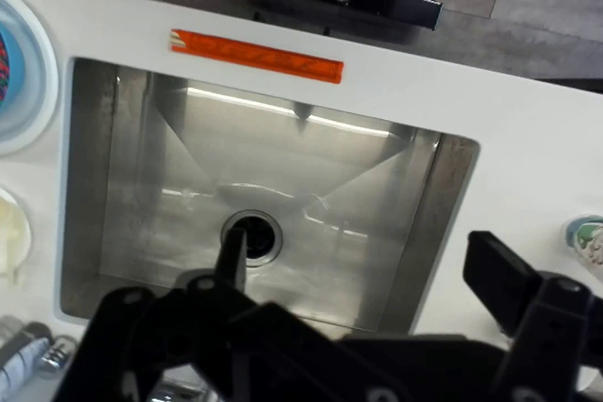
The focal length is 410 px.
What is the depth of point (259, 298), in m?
0.81
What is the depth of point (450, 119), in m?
0.53
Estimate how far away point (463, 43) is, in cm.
135.0
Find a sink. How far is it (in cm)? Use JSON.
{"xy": [263, 151], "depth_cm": 71.2}
